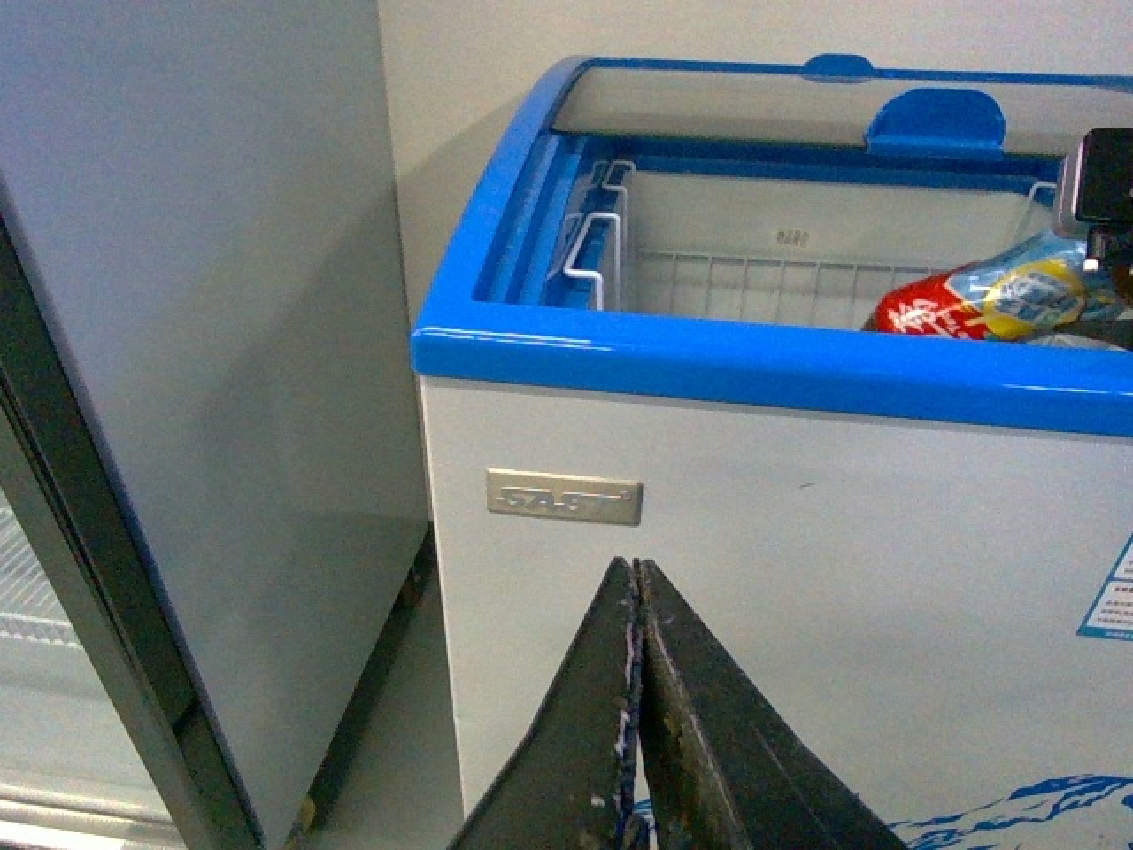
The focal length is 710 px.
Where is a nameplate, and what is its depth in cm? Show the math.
Location: (563, 498)
Edges: (486, 490), (639, 504)
Span in the image = √((639 − 486)² + (504 − 490)²) = 154 px
True span ≈ 6.8 cm
Distance from the camera = focal length × true span / span in the image = 710 × 6.8 / 154 = 31.4 cm
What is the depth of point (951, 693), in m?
0.347
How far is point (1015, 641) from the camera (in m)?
0.325
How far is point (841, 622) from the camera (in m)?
0.329
